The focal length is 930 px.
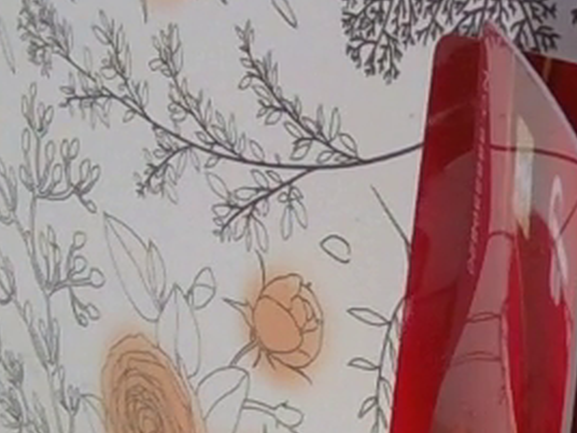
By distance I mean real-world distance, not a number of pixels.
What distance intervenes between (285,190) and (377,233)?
2.2cm

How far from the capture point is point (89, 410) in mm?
226

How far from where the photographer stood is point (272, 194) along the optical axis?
0.527ft

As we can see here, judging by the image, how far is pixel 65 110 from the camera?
214 mm

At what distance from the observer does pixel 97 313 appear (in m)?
0.215

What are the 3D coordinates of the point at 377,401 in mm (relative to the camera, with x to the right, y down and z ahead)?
(14, 29, 146)

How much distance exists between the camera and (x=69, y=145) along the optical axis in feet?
0.704

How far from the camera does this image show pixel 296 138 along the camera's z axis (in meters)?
0.153

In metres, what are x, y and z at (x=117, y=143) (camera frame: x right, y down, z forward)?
(-0.032, -0.014, 0.199)

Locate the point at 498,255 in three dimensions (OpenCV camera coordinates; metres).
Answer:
(0.026, 0.005, 0.113)

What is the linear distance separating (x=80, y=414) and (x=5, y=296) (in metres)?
0.041

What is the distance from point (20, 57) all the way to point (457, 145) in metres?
0.133

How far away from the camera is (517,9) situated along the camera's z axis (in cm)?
11.5

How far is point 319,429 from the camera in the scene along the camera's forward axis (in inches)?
6.25

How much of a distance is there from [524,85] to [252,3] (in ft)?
0.204

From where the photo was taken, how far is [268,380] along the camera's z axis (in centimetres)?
16.9
